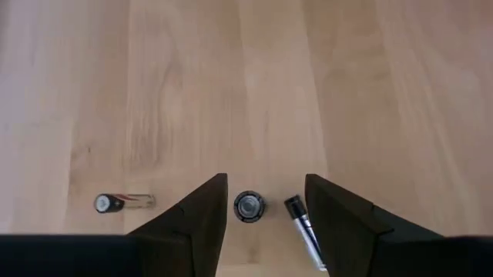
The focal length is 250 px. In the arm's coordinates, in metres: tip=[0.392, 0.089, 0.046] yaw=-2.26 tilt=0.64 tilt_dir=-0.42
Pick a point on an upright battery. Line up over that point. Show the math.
Upright battery: pixel (249, 207)
Where the gripper would land: (280, 191)
Gap right in the image ~ -0.010 m
Gap up in the image ~ -0.010 m
Image right, in the arm's axes = (cos(yaw), sin(yaw)) = (cos(-2.26), sin(-2.26)) = (-0.636, -0.772)
Image up, in the arm's axes = (-sin(yaw), cos(yaw)) = (0.772, -0.636)
Move = gap right * image right + gap up * image up = -0.010 * (-0.636, -0.772) + (-0.010) * (0.772, -0.636) = (-0.001, 0.014) m
New position = tip + move = (0.392, 0.089) + (-0.001, 0.014) = (0.391, 0.103) m
Length of the move = sqrt((-0.001)**2 + 0.014**2) = 0.014 m
Lined up before the move (within 0.02 m)? 0.014 < 0.02, so yes
